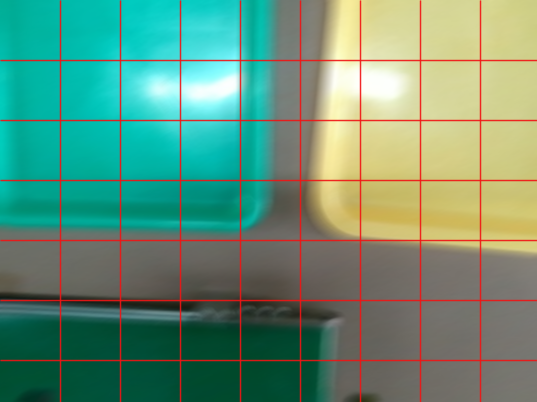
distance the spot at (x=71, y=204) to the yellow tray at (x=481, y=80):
14.7 in.
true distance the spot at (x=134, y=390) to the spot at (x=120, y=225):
5.5 in.
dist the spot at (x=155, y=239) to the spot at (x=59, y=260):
3.7 in.
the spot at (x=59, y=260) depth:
18.0 in.
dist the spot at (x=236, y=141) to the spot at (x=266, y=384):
8.1 in.
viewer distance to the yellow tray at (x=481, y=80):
17.2 in.
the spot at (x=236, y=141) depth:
17.4 in.
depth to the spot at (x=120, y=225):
16.9 in.
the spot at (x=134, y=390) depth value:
15.8 in.
